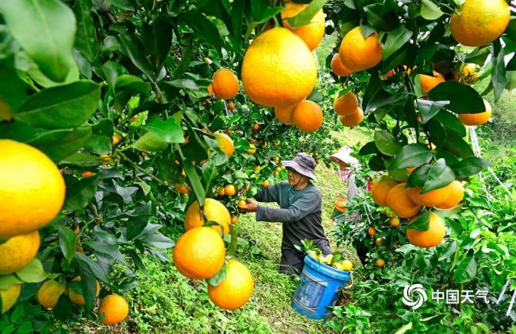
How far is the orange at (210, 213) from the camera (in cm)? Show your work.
Endpoints: (184, 220), (231, 220)
Real size ≈ 8.4 cm
Apparent size = 231 − 184 = 47 px
Focal length ≈ 390 px
Distance from the camera = focal length × real size / apparent size = 390 × 8.4 / 47 = 69.7 cm
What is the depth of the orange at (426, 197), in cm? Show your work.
Endpoints: (407, 194), (450, 191)
Real size ≈ 8.6 cm
Apparent size = √((450 − 407)² + (194 − 191)²) = 43 px
Distance from the camera = focal length × real size / apparent size = 390 × 8.6 / 43 = 78.0 cm
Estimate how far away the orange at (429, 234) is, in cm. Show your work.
Endpoints: (410, 242), (442, 219)
Real size ≈ 9.6 cm
Apparent size = √((442 − 410)² + (242 − 219)²) = 39 px
Distance from the camera = focal length × real size / apparent size = 390 × 9.6 / 39 = 96.0 cm
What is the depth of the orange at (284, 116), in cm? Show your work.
Endpoints: (274, 109), (293, 109)
Real size ≈ 5.1 cm
Apparent size = 293 − 274 = 19 px
Distance from the camera = focal length × real size / apparent size = 390 × 5.1 / 19 = 104.7 cm
